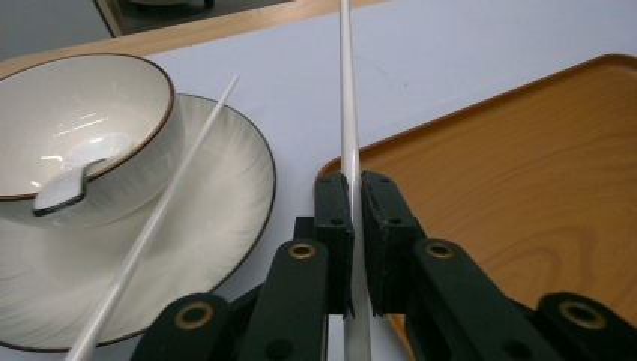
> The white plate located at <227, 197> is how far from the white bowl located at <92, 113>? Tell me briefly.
~4.1 inches
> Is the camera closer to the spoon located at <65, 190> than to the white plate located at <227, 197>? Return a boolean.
True
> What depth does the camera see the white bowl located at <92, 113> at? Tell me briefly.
8.4 inches or so.
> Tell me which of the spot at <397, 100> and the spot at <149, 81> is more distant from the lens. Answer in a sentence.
The spot at <397, 100> is farther.
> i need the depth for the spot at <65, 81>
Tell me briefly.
About 8.0 inches from the camera.
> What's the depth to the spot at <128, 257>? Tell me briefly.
About 7.2 inches from the camera.
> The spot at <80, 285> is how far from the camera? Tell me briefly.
About 7.2 inches.
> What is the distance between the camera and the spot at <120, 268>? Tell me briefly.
About 7.2 inches.
